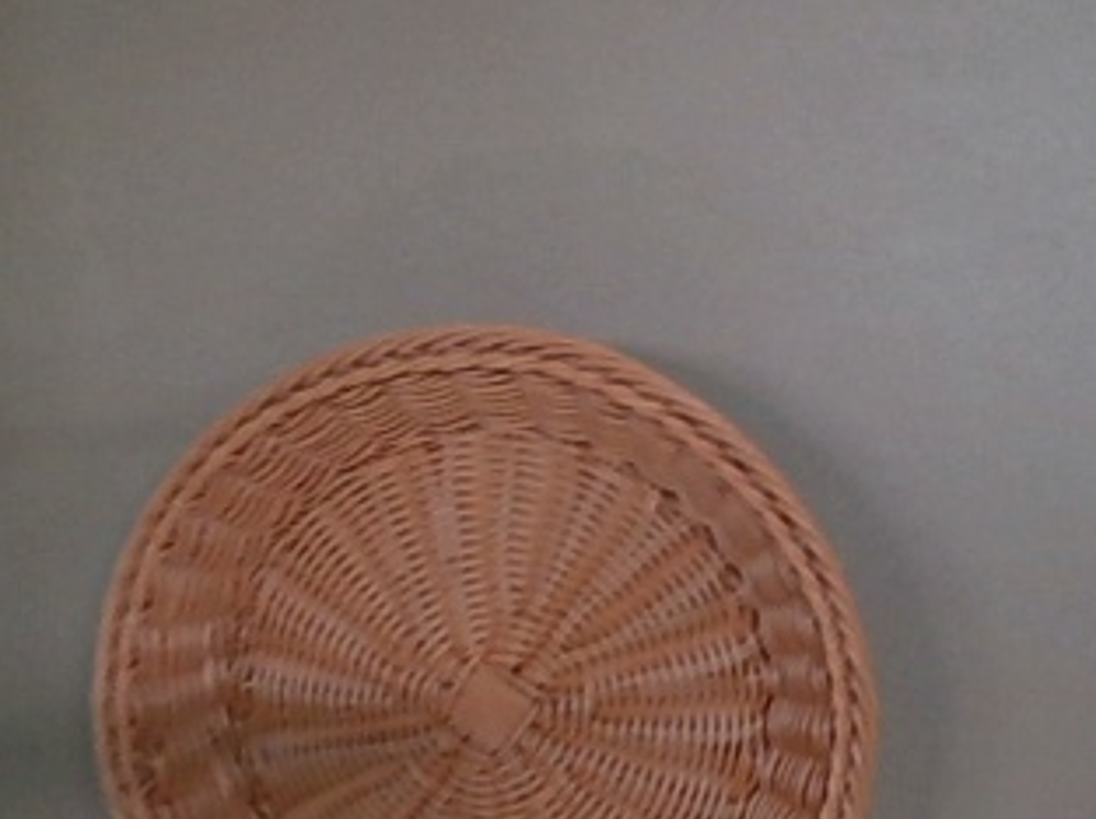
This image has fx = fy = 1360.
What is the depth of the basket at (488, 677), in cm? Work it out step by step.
Actual span ~ 29.0 cm
Opposite edges: (99, 714), (873, 714)
Span in pixels = 873 - 99 = 774 px
Distance = focal length * actual span / span in pixels = 1360 * 29.0 / 774 = 51.0 cm
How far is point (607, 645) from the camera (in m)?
0.532
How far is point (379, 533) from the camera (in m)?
0.540
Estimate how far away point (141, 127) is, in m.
0.543
